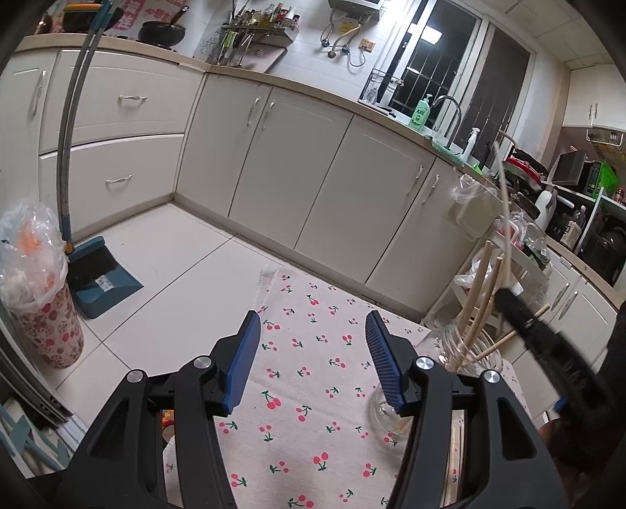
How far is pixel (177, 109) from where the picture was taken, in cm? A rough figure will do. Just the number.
88
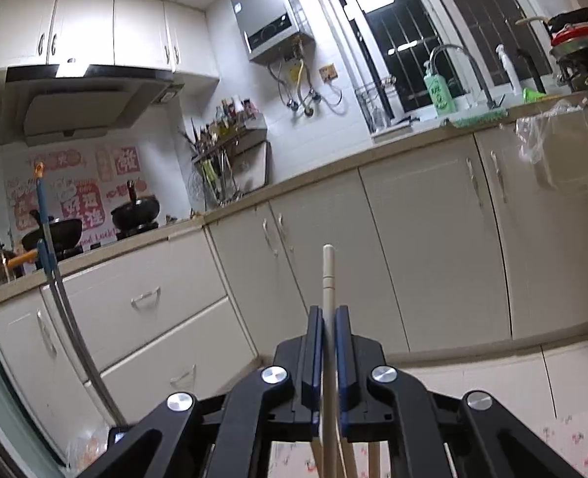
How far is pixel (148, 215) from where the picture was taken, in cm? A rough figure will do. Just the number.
135
